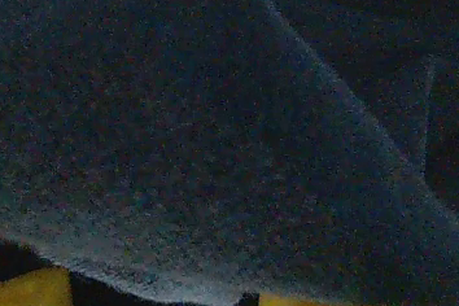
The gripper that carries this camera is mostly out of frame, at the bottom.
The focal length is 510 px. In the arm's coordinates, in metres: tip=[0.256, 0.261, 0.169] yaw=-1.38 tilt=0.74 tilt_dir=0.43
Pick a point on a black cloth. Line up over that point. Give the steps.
Black cloth: pixel (209, 55)
Going straight down, the gripper lands at: (167, 292)
Error right in the image: about 0.014 m
Error up in the image: about 0.030 m
Image right, in the arm's axes = (cos(yaw), sin(yaw)) = (cos(-1.38), sin(-1.38)) = (0.190, -0.982)
Image up, in the arm's axes = (-sin(yaw), cos(yaw)) = (0.982, 0.190)
Move = error right * image right + error up * image up = 0.014 * (0.190, -0.982) + 0.030 * (0.982, 0.190) = (0.032, -0.008) m
Target = tip + move = (0.256, 0.261) + (0.032, -0.008) = (0.288, 0.253) m
Length of the move = sqrt(0.032^2 + (-0.008)^2) = 0.033 m
Lined up before the move (within 0.02 m)? 0.033 >= 0.02, so no
